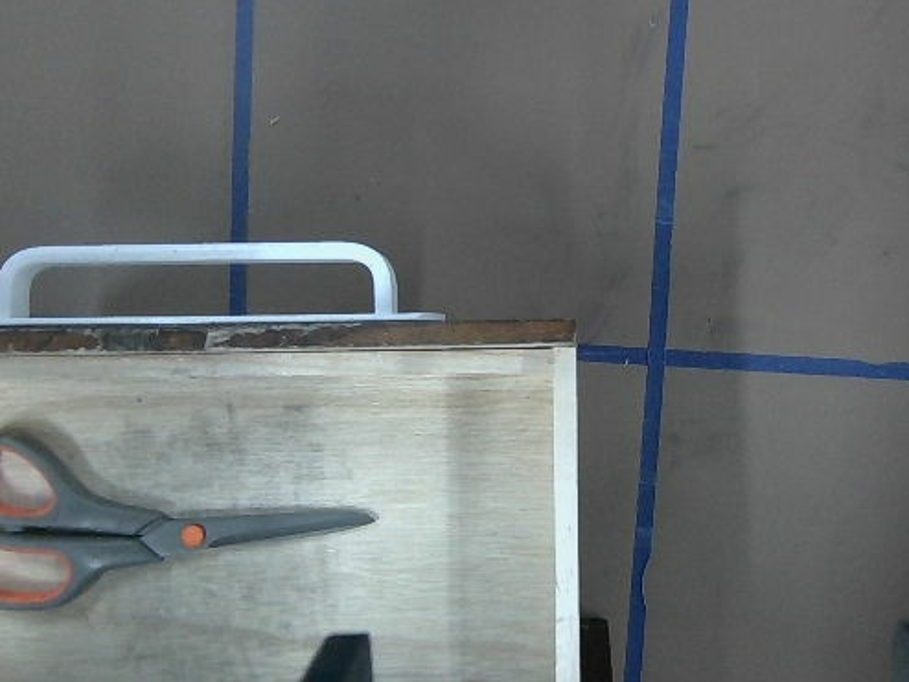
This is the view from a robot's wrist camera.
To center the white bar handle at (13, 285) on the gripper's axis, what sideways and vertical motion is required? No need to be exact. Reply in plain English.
The alignment correction needed for the white bar handle at (13, 285) in the gripper's frame is 25 centimeters left and 6 centimeters up.
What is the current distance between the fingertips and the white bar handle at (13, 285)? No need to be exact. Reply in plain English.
Measured at the fingertips, my distance to the white bar handle at (13, 285) is 33 centimeters.
